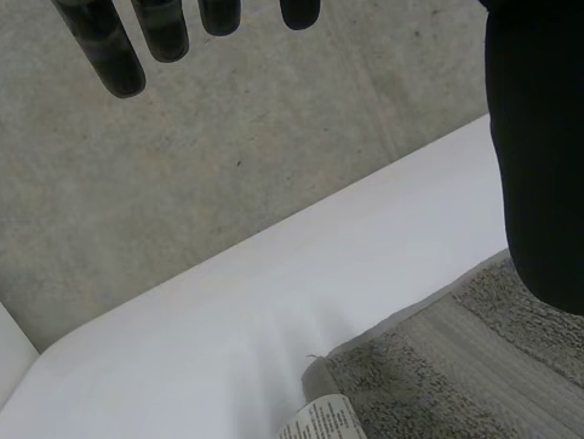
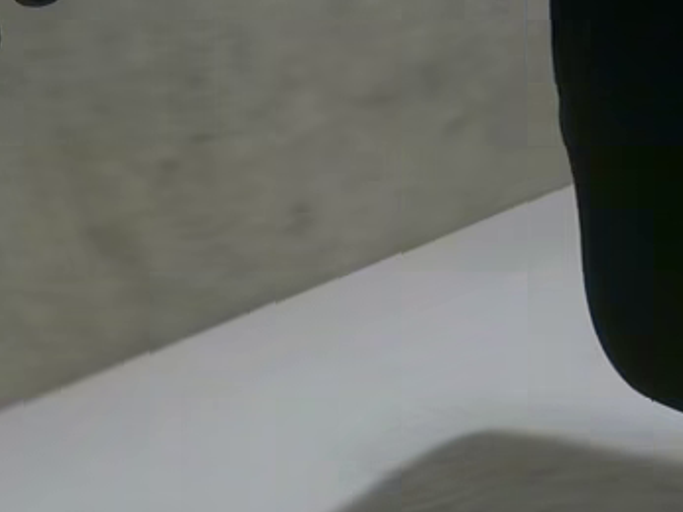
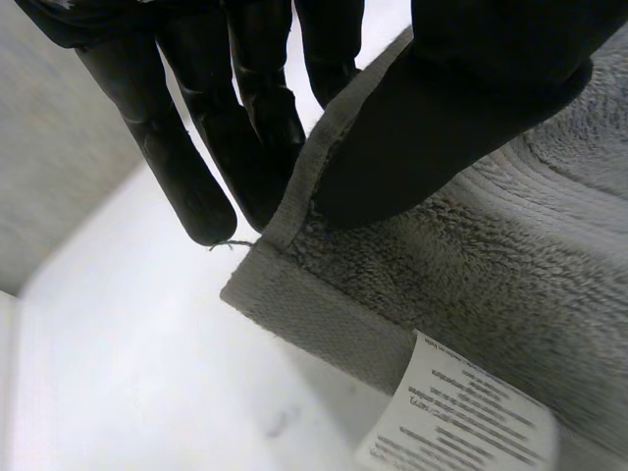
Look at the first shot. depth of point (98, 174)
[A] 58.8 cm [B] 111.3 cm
[A] 58.8 cm
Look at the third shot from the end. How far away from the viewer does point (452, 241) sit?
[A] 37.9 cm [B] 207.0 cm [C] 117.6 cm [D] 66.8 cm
[A] 37.9 cm
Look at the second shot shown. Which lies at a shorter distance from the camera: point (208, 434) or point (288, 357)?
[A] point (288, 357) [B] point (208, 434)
[B] point (208, 434)
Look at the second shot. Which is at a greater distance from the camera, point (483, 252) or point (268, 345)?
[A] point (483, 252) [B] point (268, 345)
[A] point (483, 252)
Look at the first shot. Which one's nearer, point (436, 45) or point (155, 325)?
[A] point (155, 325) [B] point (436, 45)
[A] point (155, 325)
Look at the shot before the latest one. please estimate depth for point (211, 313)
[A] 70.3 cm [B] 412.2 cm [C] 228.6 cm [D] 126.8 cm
[A] 70.3 cm
